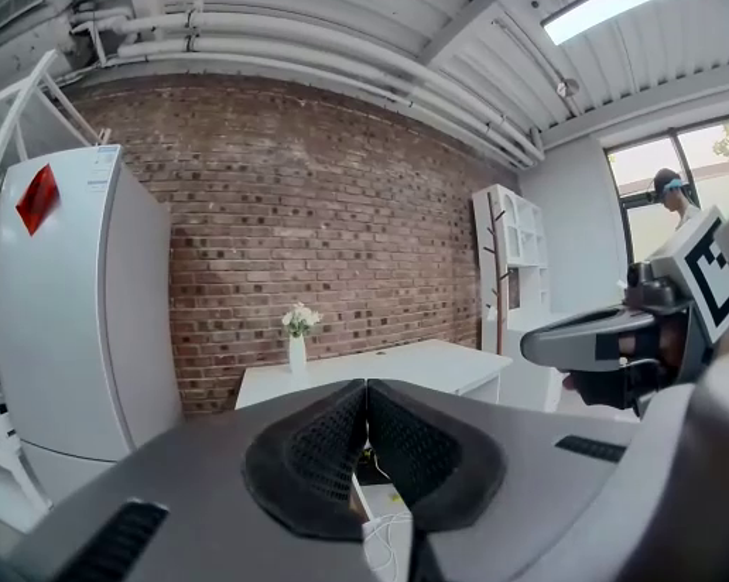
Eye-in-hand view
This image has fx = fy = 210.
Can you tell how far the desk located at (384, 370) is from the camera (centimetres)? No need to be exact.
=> It's roughly 95 cm from the lens.
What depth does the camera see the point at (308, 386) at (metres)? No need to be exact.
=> It's roughly 0.80 m from the lens.
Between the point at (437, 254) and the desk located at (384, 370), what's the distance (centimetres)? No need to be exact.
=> I get 92 cm.
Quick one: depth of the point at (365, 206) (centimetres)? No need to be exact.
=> Depth: 122 cm.
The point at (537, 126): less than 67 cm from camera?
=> nope
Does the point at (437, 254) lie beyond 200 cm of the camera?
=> nope
